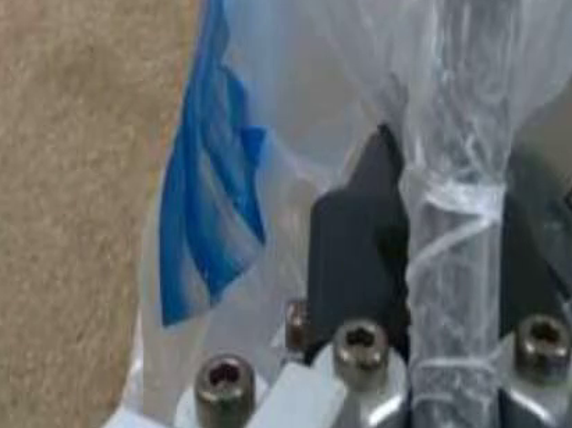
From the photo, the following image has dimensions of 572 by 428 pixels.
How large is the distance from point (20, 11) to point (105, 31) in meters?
0.049

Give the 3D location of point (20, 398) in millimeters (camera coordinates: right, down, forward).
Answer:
(-129, 67, 347)

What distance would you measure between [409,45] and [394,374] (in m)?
0.039

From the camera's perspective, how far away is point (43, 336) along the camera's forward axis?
35.4 centimetres

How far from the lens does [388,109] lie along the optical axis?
12.7 centimetres

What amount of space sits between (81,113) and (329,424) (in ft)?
1.082

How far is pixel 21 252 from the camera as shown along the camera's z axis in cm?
36.5

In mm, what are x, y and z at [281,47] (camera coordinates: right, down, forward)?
(0, -27, 146)

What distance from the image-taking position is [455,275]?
95mm

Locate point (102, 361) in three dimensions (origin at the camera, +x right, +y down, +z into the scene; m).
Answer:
(-0.090, 0.055, 0.350)

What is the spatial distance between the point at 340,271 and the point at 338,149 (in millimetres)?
41

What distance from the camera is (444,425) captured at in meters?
0.093

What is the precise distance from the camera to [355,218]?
11.9 cm

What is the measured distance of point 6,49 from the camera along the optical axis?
0.394m

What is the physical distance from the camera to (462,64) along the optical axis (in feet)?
0.324

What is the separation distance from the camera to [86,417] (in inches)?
13.53

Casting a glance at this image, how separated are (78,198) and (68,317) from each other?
0.048 metres
